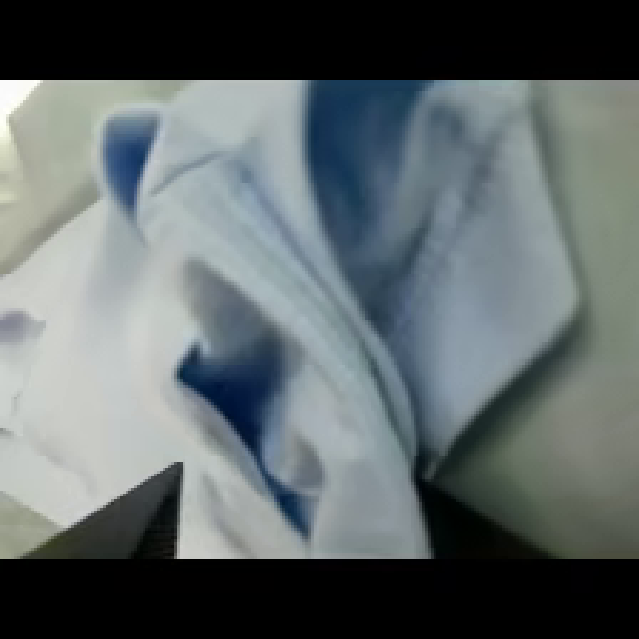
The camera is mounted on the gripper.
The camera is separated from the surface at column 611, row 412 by 123 millimetres.
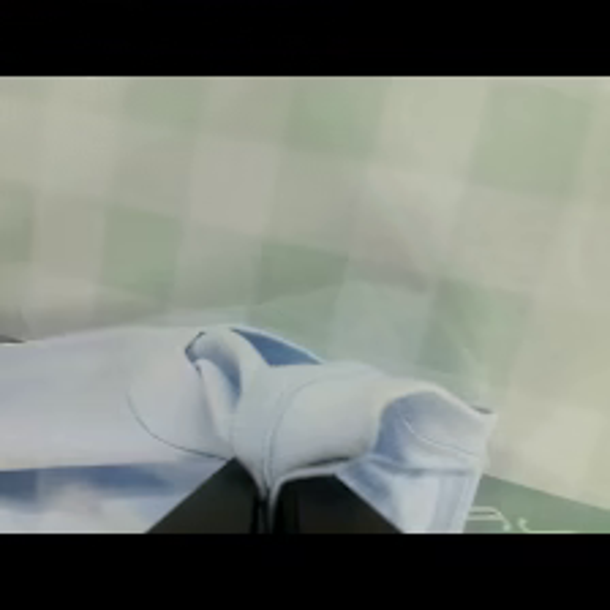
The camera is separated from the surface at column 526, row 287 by 263 millimetres.
